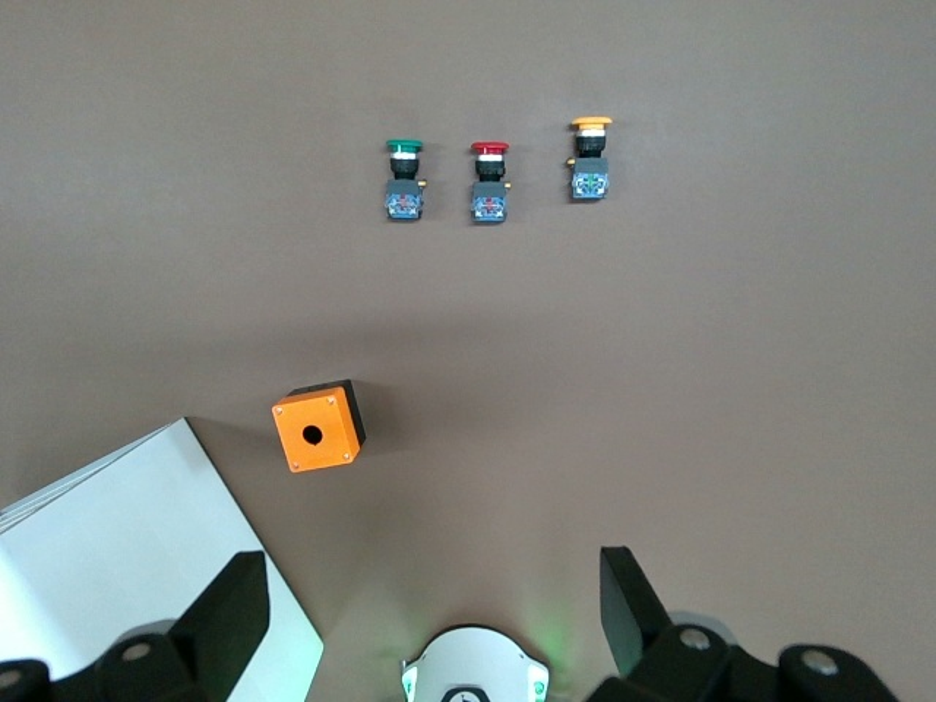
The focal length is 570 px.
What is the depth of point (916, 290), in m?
0.586
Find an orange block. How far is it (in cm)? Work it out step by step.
Location: (316, 417)
Endpoints: (282, 437), (358, 416)
Size in pixels = √((358 − 282)² + (437 − 416)²) = 79 px
Actual size ≈ 8.3 cm
Distance = focal length × actual size / size in pixels = 570 × 8.3 / 79 = 59.9 cm
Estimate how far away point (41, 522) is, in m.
0.442
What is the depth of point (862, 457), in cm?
63.2
